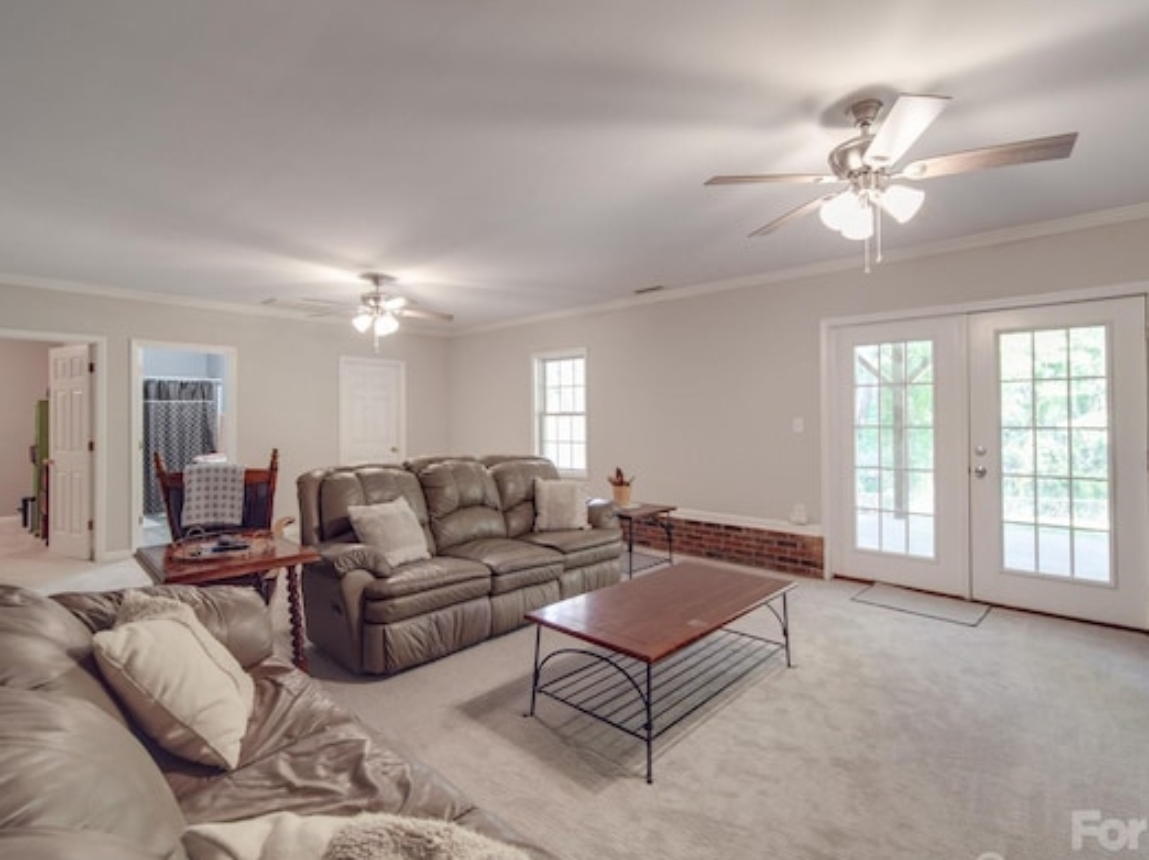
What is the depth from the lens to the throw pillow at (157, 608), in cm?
178.5
